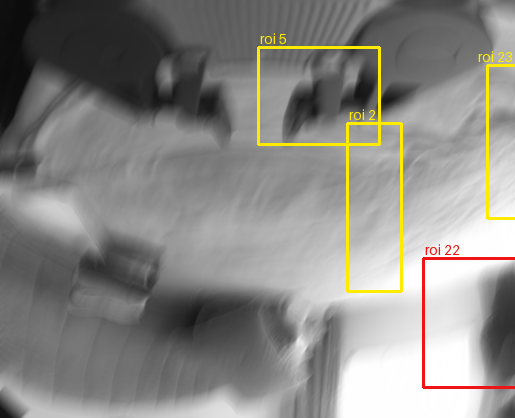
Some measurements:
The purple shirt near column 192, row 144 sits 22.5 cm from the camera.
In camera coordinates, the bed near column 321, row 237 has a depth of 42.2 cm.
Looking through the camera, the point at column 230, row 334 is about 84.7 cm away.
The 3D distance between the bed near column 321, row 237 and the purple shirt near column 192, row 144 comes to 29.0 cm.
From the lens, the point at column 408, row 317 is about 191.7 cm away.
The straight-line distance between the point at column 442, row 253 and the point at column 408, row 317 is 194.9 cm.
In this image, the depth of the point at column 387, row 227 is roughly 38.5 cm.
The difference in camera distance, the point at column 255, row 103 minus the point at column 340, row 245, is -27.6 cm.
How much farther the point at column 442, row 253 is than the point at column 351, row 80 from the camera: 39.6 cm.
